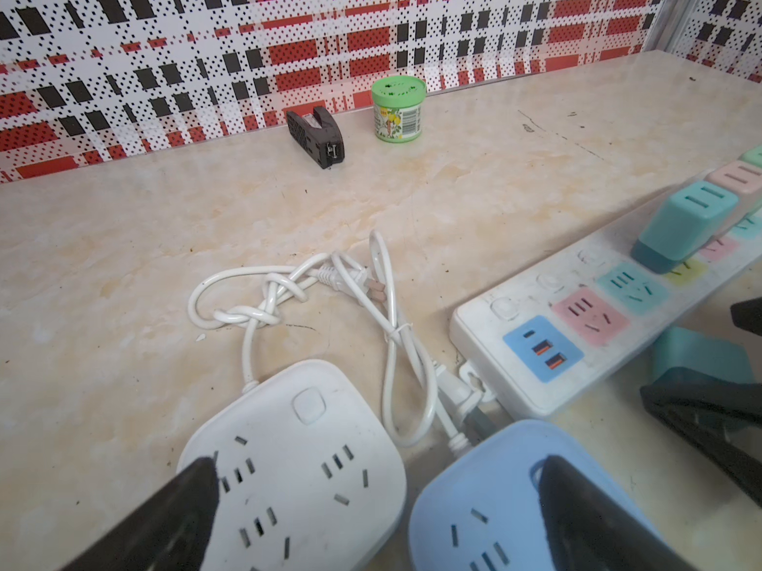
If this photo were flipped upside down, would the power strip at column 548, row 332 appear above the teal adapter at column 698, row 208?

yes

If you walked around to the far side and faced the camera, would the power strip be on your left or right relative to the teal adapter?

right

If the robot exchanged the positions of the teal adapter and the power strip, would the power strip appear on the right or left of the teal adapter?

right

